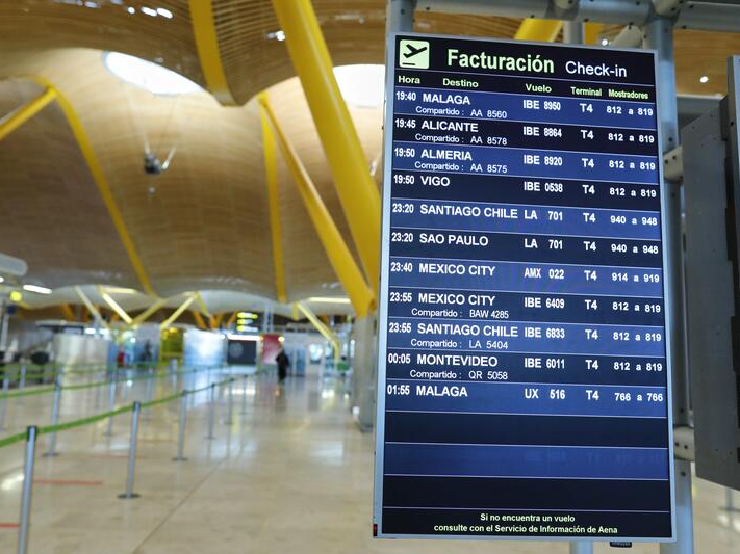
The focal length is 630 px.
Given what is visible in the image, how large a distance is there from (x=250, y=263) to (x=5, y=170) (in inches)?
618

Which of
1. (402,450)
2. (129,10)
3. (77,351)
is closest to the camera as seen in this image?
(402,450)

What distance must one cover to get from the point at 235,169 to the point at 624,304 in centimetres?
3485

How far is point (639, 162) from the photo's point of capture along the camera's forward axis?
8.95 feet

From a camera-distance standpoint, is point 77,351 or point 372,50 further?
point 77,351

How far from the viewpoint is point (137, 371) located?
125 feet

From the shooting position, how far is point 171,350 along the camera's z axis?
45.4 m

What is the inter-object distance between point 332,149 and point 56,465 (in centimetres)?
679

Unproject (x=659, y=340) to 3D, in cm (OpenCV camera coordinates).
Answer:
(116, 25, 253)

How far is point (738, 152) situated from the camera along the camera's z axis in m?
2.45

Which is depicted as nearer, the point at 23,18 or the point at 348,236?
the point at 23,18

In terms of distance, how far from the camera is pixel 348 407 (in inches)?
785

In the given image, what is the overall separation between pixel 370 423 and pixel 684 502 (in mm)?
12031

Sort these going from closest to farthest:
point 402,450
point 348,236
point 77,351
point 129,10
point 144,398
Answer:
point 402,450, point 129,10, point 144,398, point 77,351, point 348,236

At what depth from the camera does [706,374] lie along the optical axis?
245cm

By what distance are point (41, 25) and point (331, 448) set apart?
15.1 metres

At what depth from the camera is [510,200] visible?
8.53ft

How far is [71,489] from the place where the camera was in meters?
7.28

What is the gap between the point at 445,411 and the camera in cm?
240

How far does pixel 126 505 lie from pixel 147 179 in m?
32.8

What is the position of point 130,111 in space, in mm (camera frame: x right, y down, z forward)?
(-12177, -8416, 31764)

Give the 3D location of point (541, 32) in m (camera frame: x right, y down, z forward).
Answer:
(2.73, -3.90, 10.05)

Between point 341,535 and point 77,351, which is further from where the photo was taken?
point 77,351
